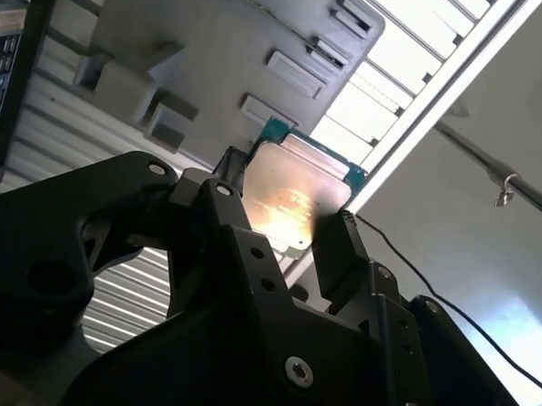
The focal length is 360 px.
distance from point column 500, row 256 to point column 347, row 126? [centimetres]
150.6 cm
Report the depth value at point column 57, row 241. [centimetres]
6.8 cm
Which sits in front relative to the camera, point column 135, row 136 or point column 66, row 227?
point column 66, row 227
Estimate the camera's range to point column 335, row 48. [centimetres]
32.9 cm
